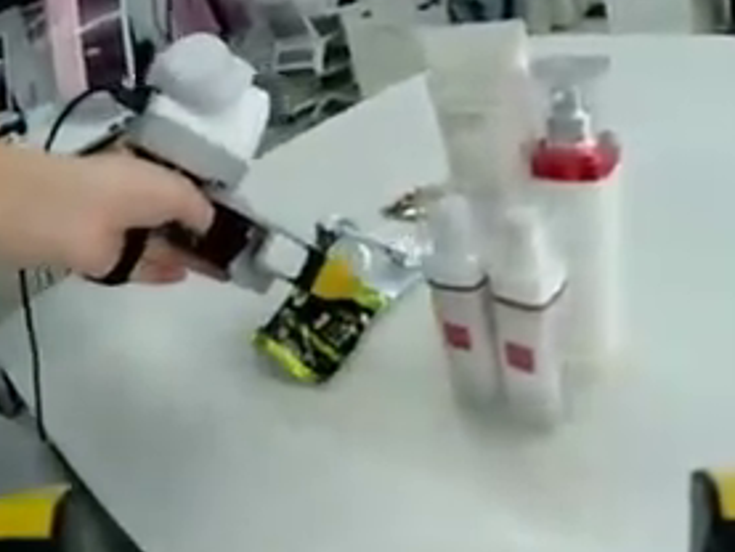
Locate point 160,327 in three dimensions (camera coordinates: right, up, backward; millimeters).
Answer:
(-174, -45, -446)

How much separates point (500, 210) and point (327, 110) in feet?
11.422

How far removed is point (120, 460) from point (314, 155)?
0.506m

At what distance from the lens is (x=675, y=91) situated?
0.637 metres

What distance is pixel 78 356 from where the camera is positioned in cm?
43.6

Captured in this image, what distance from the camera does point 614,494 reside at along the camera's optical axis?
221 millimetres

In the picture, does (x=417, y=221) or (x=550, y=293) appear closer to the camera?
(x=550, y=293)

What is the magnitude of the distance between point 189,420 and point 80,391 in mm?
123

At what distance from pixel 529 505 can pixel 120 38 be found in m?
0.685

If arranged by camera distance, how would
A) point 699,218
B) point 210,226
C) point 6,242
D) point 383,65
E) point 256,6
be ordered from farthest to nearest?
point 256,6
point 383,65
point 699,218
point 210,226
point 6,242

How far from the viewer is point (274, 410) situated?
0.329m

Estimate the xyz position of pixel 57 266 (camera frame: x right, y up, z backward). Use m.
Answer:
(-0.157, 0.003, -0.250)

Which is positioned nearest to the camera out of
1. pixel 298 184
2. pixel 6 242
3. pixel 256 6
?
pixel 6 242

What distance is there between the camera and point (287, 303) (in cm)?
37.2

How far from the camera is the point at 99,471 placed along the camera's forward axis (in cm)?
31.2

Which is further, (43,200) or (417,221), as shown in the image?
(417,221)

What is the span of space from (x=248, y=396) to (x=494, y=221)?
20.1 cm

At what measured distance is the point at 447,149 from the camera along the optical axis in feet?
0.924

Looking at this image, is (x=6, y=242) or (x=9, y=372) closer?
(x=6, y=242)

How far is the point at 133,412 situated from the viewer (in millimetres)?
356

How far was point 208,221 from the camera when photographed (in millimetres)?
298

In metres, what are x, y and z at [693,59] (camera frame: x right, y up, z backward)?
(0.538, 0.350, -0.753)

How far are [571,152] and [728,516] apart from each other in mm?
183
